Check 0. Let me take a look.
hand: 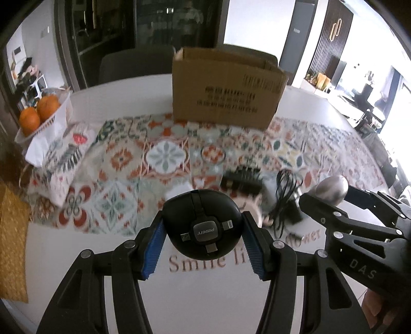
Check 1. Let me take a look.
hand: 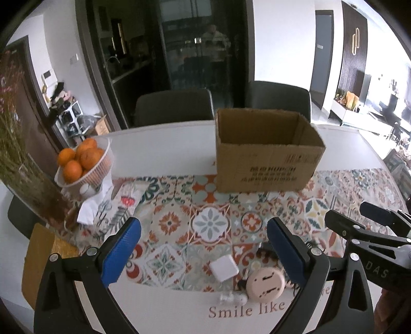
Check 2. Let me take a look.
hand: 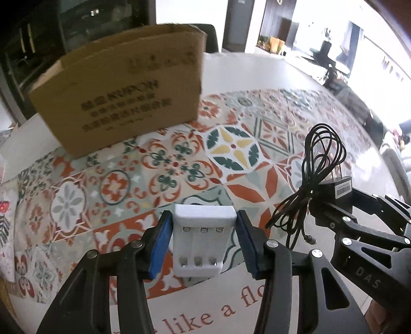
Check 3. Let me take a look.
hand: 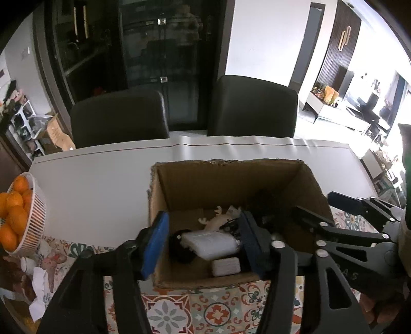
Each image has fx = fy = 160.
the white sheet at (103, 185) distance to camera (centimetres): 33.5
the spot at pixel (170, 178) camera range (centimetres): 21.2
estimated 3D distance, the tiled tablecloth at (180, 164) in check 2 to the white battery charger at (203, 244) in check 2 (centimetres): 12.1
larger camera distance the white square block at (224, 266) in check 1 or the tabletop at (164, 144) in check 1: tabletop
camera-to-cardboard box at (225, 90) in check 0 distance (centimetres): 27.9
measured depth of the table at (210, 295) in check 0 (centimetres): 17.4
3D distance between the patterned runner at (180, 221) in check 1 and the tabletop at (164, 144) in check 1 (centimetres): 30.4
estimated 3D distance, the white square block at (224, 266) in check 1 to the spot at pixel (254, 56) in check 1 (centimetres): 142.4
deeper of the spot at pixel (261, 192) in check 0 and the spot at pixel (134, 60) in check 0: spot at pixel (134, 60) in check 0
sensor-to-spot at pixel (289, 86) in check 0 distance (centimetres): 59.6
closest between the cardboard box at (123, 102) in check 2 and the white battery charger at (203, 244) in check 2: white battery charger
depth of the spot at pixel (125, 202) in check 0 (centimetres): 23.9
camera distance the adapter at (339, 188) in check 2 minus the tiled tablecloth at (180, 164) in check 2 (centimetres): -10.8
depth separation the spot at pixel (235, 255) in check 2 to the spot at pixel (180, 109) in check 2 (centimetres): 6.2
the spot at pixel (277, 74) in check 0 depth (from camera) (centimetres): 23.7
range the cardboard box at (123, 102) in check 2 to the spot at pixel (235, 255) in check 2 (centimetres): 23.2
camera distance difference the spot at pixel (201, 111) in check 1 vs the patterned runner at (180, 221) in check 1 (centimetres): 29.6
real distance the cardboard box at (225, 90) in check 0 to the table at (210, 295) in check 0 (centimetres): 35.5
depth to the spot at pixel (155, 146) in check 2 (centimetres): 22.7
